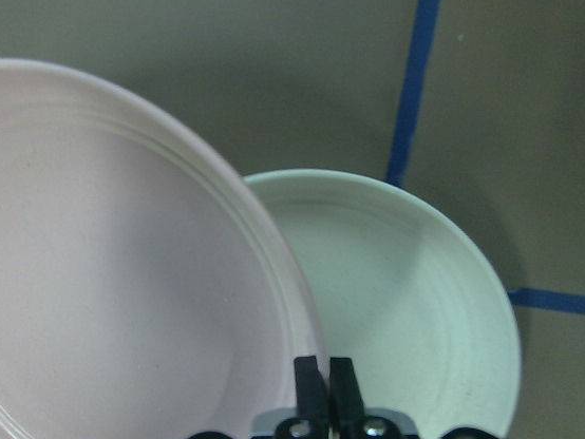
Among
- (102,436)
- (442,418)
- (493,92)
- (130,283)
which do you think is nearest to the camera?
(130,283)

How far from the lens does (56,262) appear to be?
0.164 metres

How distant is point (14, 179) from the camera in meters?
0.156

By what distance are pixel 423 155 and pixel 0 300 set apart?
190mm

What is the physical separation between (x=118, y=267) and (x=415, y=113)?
153 millimetres

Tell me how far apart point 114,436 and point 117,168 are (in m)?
0.105

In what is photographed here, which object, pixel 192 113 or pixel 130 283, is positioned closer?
pixel 130 283

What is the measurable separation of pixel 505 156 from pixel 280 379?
154 millimetres

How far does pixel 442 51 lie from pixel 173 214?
0.500 feet

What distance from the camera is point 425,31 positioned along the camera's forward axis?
22.8 cm

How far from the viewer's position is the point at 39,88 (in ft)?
0.466

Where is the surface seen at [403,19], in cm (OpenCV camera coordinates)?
(5.2, -9.3, 22.8)

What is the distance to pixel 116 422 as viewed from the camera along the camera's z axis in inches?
7.23

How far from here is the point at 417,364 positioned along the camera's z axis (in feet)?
0.830

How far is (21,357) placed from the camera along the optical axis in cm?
17.9

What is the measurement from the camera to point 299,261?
0.246 meters

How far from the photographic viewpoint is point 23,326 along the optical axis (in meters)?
0.174

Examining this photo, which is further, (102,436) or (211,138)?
(211,138)

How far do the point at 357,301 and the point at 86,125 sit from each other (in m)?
0.156

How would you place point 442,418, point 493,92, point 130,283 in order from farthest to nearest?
point 442,418, point 493,92, point 130,283

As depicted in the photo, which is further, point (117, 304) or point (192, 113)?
point (192, 113)

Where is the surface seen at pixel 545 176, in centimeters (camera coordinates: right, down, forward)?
(12.1, -2.1, 23.7)

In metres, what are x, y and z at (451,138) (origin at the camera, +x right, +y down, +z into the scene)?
(0.076, -0.039, 0.236)
